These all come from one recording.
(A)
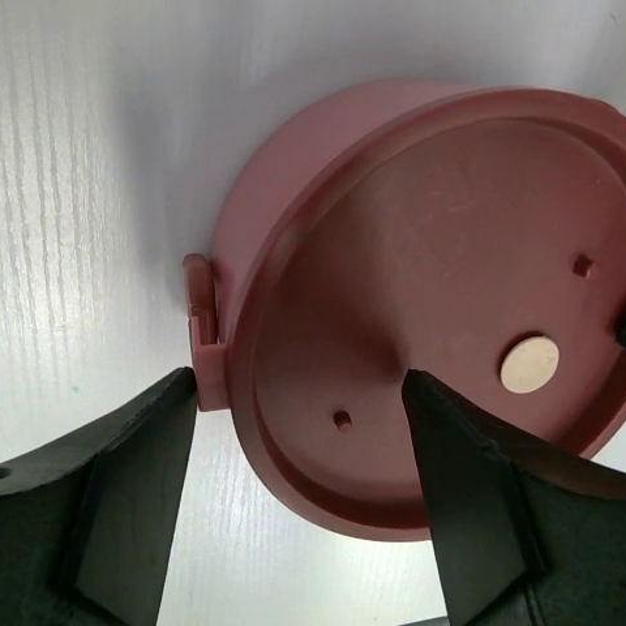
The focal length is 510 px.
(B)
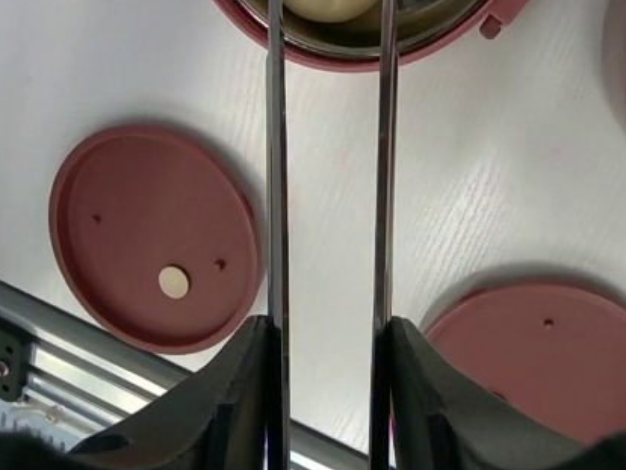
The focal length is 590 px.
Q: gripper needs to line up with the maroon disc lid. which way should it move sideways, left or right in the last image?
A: Left.
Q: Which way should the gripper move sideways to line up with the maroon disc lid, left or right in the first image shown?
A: Right.
